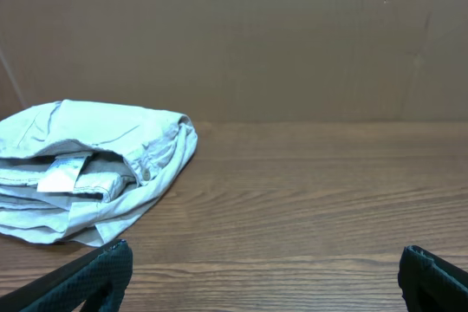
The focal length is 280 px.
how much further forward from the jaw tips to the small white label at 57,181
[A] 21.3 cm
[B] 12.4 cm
A
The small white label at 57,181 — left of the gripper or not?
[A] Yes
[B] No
A
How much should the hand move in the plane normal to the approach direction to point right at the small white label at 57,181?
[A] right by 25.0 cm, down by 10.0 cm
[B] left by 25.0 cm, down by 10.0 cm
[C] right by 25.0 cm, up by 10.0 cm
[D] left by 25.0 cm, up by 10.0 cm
B
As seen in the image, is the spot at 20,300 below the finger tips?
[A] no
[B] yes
B
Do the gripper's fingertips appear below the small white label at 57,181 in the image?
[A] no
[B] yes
B
